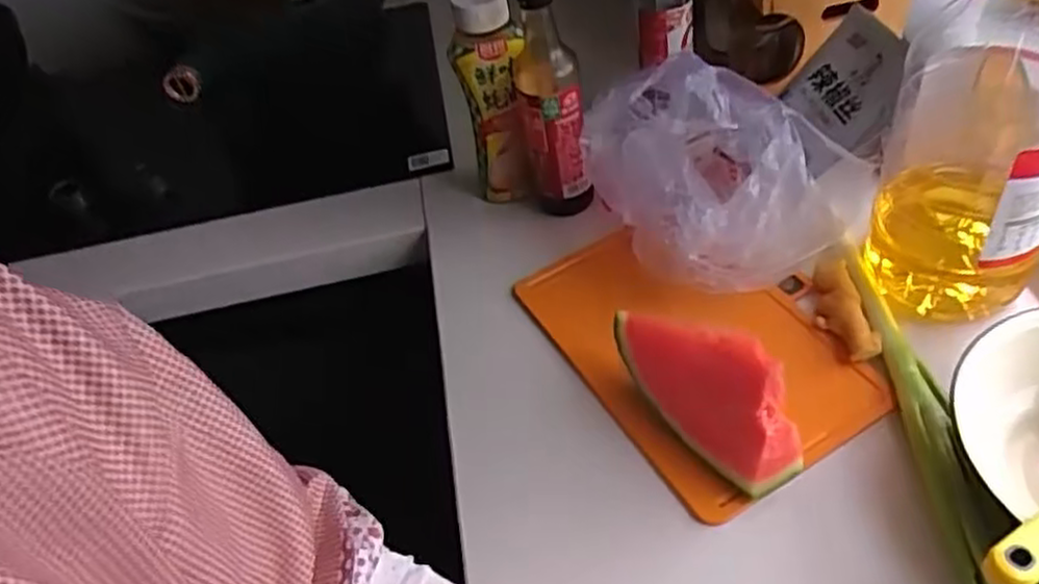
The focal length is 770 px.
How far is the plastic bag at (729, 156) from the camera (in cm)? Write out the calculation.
Opposite edges: (593, 103), (819, 257)
True size ≈ 25.4 cm
Apparent size = sqrt((819 - 593)^2 + (257 - 103)^2) = 273 px
Depth = focal length * true size / apparent size = 770 * 25.4 / 273 = 71.6 cm
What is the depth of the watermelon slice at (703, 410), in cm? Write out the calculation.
Opposite edges: (620, 311), (777, 488)
True size ≈ 18.3 cm
Apparent size = sqrt((777 - 620)^2 + (488 - 311)^2) = 237 px
Depth = focal length * true size / apparent size = 770 * 18.3 / 237 = 59.5 cm
